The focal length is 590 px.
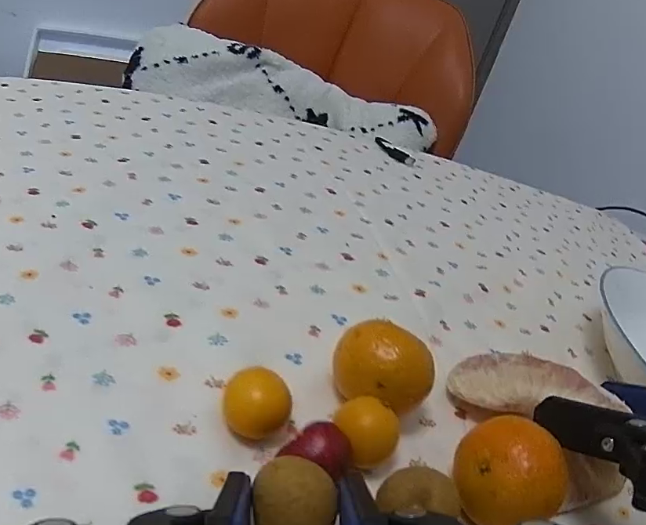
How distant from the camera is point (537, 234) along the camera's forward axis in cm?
48.1

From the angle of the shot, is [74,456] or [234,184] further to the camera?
[234,184]

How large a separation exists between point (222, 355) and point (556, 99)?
1503 millimetres

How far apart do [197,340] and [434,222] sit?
0.779ft

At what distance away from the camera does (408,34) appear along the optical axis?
908mm

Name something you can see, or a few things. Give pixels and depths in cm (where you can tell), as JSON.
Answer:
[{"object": "small red fruit", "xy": [317, 445]}, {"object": "brown kiwi-like fruit", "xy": [295, 501], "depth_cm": 13.8}, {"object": "desk", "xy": [8, 265], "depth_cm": 22.6}]

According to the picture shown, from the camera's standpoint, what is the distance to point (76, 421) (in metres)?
0.173

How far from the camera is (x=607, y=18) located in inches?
51.11

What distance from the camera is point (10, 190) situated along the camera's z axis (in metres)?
0.276

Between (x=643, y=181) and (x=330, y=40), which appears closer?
(x=330, y=40)

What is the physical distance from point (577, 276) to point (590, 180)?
1018mm

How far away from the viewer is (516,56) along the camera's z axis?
65.48 inches

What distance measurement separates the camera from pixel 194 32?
32.52 inches

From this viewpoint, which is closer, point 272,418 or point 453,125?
point 272,418

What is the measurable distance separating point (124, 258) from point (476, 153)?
1690 mm

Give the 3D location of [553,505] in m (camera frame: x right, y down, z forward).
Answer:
(0.080, 0.080, 0.176)

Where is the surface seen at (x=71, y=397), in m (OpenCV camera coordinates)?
(-0.085, 0.044, 0.180)

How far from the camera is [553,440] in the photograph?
0.617ft
